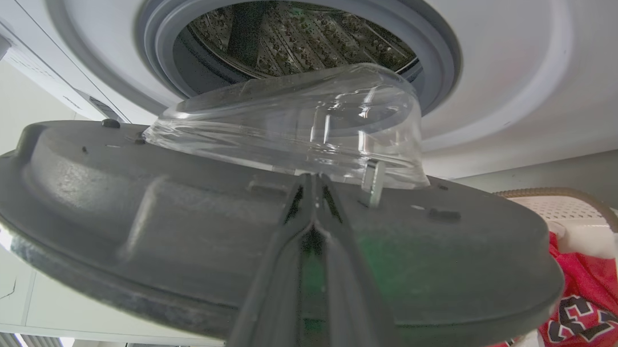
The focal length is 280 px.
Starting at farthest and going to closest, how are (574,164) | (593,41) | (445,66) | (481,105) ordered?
1. (574,164)
2. (481,105)
3. (445,66)
4. (593,41)

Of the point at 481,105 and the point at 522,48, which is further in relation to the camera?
the point at 481,105

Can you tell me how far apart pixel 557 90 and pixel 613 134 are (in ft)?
0.534

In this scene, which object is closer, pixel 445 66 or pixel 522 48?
pixel 522 48

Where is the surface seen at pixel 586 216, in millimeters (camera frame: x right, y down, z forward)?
(385, 61, 376)

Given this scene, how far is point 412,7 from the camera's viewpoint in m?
0.192

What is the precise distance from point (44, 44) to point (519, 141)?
0.537m

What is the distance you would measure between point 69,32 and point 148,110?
17.1 cm

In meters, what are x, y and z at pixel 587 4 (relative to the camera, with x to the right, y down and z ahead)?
(0.159, -0.096, 0.148)

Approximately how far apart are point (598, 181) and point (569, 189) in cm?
13.4

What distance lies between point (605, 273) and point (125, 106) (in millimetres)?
712

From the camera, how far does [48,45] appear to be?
0.249m

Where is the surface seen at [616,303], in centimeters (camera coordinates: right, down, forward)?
(41.6, 17.8, 36.1)

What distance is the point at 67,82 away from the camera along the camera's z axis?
328mm

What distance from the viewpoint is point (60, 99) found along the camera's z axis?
1.299 ft

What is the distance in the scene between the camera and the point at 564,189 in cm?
35.6

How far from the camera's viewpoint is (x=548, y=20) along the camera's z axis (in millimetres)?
173

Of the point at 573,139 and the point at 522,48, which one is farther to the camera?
the point at 573,139

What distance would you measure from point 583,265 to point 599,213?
115 millimetres

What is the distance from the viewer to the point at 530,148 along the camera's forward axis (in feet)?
1.246

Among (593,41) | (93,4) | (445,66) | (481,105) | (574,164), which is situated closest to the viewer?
(593,41)

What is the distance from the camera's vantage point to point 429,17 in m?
0.200

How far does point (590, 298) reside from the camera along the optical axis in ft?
1.223
